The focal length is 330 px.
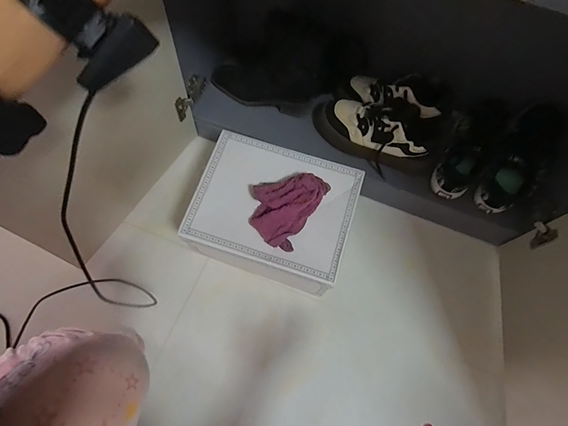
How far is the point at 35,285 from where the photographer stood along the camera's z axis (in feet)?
2.181

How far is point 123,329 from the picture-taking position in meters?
0.614

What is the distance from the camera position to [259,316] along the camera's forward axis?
25.93 inches

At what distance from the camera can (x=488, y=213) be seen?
27.42 inches

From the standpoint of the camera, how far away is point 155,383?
0.593m

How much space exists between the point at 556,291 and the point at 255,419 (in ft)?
1.973

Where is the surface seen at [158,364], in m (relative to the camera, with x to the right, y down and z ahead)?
(-0.236, 0.285, 0.606)

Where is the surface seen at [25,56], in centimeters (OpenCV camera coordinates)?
(-18.4, -11.1, 22.7)

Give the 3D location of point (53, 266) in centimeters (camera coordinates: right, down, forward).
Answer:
(-48.9, 11.4, 67.9)

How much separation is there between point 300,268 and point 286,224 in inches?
3.17

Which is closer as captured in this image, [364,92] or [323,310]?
[323,310]

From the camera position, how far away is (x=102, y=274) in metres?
0.669

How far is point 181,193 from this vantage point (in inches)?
30.40

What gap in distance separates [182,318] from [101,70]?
1.644 feet

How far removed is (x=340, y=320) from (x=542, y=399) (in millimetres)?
347

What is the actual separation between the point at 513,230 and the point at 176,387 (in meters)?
0.745

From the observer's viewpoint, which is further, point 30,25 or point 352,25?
point 352,25

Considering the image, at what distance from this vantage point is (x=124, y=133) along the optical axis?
1.925 ft

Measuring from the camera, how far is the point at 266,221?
566 millimetres

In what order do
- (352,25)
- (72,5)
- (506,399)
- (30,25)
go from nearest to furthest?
(30,25) → (72,5) → (506,399) → (352,25)

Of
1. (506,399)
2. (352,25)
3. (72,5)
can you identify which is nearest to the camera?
(72,5)

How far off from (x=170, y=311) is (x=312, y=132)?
1.725 feet

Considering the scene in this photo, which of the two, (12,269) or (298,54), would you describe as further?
(298,54)
